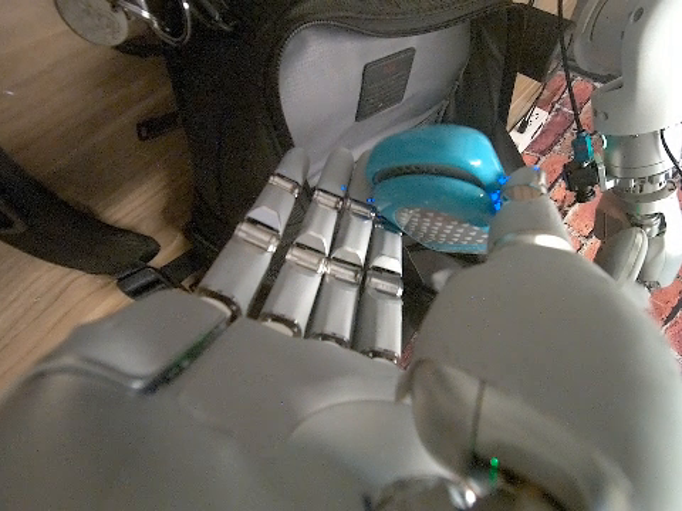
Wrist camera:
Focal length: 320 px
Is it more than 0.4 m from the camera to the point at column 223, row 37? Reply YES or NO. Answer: NO.
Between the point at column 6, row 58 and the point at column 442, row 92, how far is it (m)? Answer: About 0.379 m, straight-line.
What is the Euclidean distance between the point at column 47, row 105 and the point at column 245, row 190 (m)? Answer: About 0.119 m.
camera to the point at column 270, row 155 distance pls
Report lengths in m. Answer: Roughly 0.183 m from the viewpoint.
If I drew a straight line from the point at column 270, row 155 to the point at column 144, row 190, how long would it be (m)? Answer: approx 0.141 m
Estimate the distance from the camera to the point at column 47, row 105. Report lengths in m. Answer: Roughly 0.196 m from the viewpoint.
